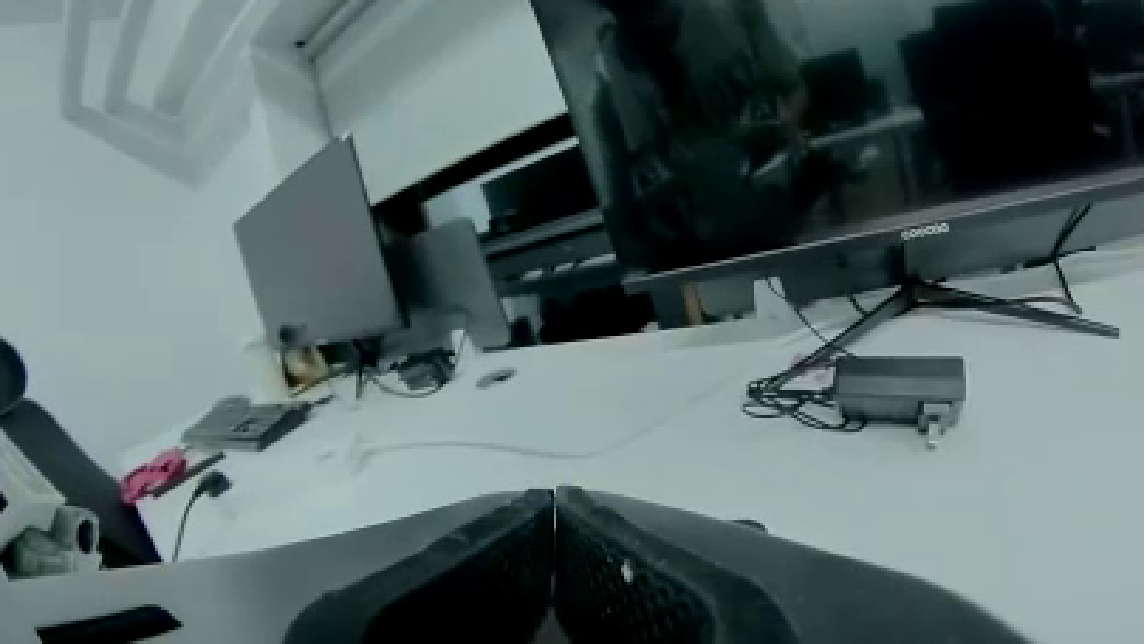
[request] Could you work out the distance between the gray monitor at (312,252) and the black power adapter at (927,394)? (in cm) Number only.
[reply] 94.3
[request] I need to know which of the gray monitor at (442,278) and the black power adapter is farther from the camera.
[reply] gray monitor
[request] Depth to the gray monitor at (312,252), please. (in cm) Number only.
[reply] 79.5
